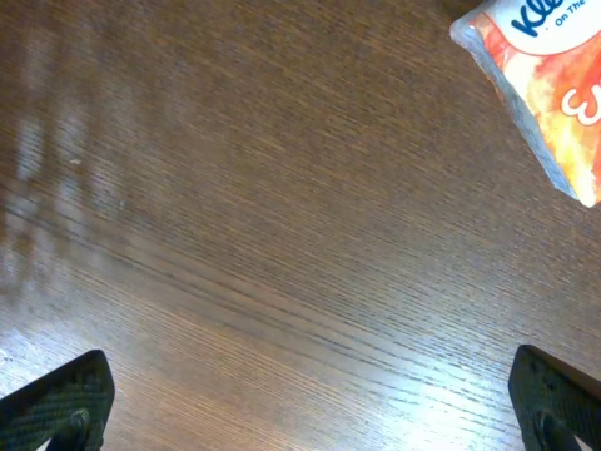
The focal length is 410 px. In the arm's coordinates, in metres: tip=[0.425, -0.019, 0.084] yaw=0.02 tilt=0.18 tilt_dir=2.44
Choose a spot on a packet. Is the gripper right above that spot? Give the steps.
Packet: at (597, 68)
Where the gripper would land: (341, 235)
Offset right in the image ≈ 0.074 m
Offset up in the image ≈ 0.070 m
Image right, in the arm's axes = (cos(yaw), sin(yaw)) = (cos(0.02), sin(0.02)) = (1.000, 0.020)
Image up, in the arm's axes = (-sin(yaw), cos(yaw)) = (-0.020, 1.000)
Move = offset right · image right + offset up · image up = 0.074 · (1.000, 0.020) + 0.070 · (-0.020, 1.000) = (0.073, 0.071) m
New position = tip + move = (0.425, -0.019) + (0.073, 0.071) = (0.498, 0.052) m
Length of the move = √(0.073² + 0.071²) = 0.102 m
Lined up (within 0.02 m)? 0.102 ≥ 0.02, so no
